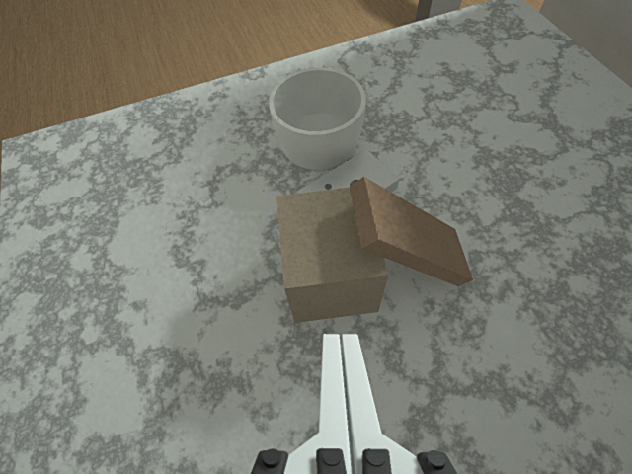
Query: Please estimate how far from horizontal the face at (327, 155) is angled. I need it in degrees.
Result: 84°.
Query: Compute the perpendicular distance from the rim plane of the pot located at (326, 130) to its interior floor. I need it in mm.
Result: 61 mm.
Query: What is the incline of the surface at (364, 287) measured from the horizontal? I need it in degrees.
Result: 90°.
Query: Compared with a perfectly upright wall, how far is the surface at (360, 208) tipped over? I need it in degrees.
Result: 46°.
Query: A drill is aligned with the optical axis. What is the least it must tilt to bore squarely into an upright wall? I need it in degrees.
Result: 60°.
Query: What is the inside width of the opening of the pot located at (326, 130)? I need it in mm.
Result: 100 mm.
